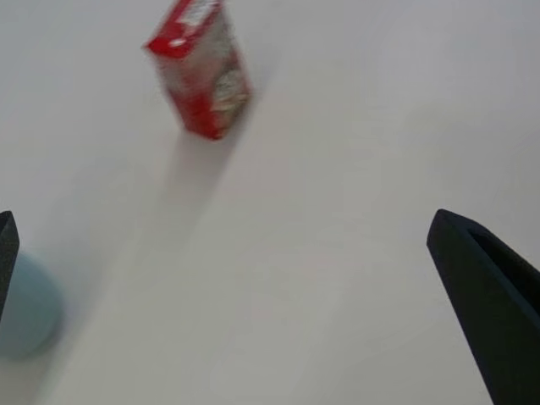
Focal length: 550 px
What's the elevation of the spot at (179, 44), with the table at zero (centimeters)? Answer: About 8.3 centimetres.
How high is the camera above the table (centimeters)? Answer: About 30.5 centimetres.
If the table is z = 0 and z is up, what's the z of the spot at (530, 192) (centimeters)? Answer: About 0.0 centimetres.
